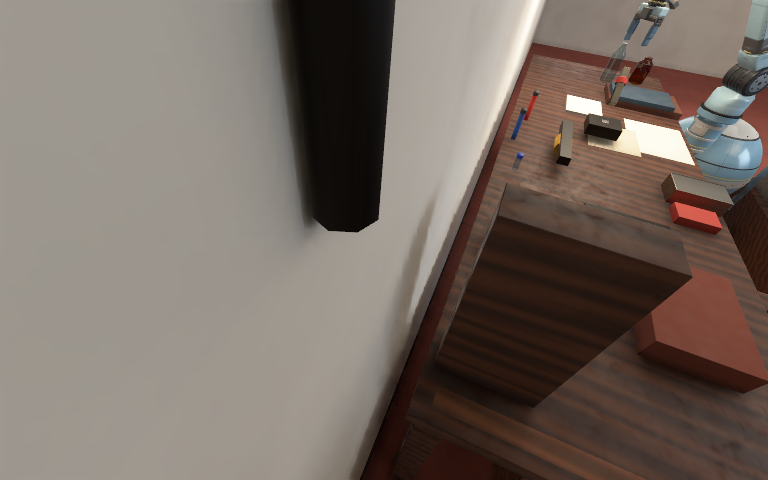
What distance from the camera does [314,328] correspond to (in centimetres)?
19.3

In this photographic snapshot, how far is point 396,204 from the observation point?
11.10 inches

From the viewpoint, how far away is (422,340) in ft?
5.331

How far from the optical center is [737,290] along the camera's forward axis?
0.955 metres

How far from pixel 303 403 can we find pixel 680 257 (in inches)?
17.41

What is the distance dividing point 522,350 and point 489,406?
0.625ft

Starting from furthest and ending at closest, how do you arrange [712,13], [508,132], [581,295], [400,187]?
[712,13], [508,132], [581,295], [400,187]

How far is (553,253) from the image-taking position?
0.419m

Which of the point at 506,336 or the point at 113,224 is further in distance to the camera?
the point at 506,336

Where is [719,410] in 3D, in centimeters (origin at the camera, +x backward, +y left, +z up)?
(-71.4, -72.5, -36.8)

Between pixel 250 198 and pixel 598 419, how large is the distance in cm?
85.0

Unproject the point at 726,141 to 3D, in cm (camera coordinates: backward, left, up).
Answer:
(-179.8, -186.4, 53.6)

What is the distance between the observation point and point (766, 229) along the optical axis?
191.2 centimetres

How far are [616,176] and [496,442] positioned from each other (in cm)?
118.9

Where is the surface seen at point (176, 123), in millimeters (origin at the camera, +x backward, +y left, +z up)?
(-70, 44, 25)

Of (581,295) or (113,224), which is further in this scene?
(581,295)

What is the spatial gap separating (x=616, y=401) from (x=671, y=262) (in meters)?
0.493

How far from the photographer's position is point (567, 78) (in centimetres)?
208.1

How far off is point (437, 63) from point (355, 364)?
0.294 metres

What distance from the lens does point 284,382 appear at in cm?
17.7

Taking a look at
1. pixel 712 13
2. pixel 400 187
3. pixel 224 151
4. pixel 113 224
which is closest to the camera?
pixel 113 224

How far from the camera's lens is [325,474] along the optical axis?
41.1 cm

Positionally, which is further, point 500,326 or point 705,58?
point 705,58
